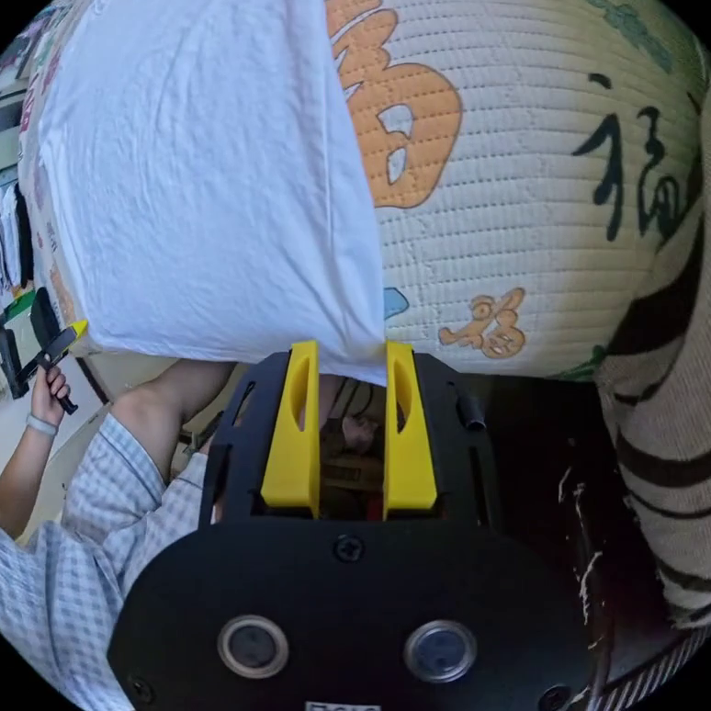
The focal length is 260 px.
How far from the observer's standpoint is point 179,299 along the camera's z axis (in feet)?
0.672

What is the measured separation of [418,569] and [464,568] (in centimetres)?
1.0

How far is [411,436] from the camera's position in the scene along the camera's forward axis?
0.075m

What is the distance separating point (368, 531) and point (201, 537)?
0.125 feet

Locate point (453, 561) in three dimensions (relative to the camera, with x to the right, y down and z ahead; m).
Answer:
(0.021, 0.043, 0.042)

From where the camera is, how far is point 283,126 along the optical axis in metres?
0.105

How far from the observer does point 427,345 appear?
17.4 centimetres

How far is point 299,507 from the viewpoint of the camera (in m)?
0.059

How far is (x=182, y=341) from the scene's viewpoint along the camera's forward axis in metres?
0.249

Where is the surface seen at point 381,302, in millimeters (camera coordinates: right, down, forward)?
(17, -33, 161)

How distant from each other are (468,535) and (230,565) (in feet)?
0.171

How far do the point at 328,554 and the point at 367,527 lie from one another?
0.034ft

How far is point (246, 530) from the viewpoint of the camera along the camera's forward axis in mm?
47

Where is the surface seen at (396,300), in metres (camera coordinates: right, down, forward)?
(0.026, -0.034, 0.158)

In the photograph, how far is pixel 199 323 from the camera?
21.9cm

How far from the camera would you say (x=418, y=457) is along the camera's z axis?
0.229ft
